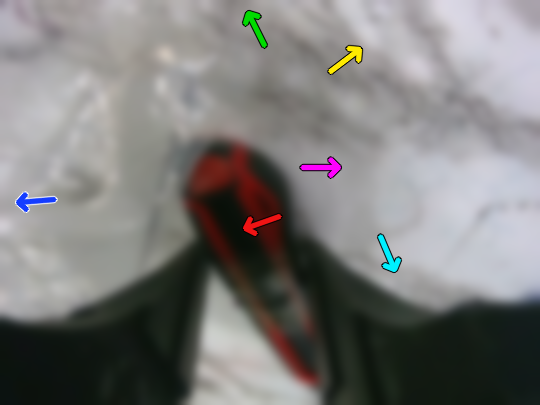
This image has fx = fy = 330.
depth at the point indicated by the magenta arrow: 0.13 m.
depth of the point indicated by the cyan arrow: 0.16 m.
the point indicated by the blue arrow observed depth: 0.14 m.
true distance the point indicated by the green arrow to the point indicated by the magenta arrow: 0.06 m.
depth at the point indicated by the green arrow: 0.10 m.
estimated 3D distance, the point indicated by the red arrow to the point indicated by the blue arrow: 0.10 m.
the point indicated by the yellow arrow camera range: 0.11 m.
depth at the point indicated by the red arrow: 0.12 m.
